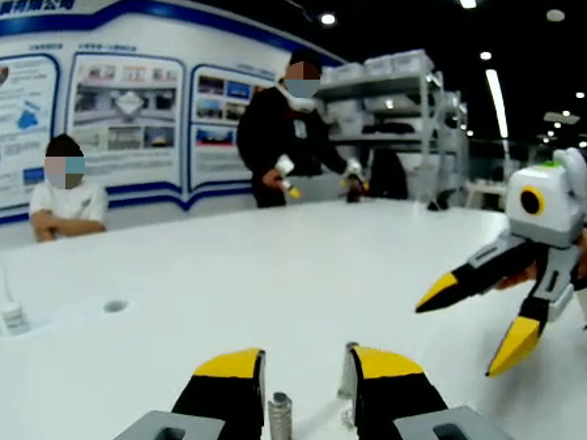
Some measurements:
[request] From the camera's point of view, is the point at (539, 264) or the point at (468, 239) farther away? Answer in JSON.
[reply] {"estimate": "point at (468, 239)"}
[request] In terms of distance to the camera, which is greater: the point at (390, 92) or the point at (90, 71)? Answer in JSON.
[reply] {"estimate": "point at (390, 92)"}
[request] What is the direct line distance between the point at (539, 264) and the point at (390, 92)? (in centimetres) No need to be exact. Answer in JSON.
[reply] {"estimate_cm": 278}
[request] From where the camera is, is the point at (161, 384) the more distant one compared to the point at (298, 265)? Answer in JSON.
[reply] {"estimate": false}
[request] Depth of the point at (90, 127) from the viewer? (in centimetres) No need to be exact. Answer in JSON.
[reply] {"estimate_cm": 149}
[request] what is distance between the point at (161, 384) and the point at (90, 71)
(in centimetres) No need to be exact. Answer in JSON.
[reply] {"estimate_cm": 214}
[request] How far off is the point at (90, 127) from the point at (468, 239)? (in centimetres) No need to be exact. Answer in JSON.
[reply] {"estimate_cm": 221}
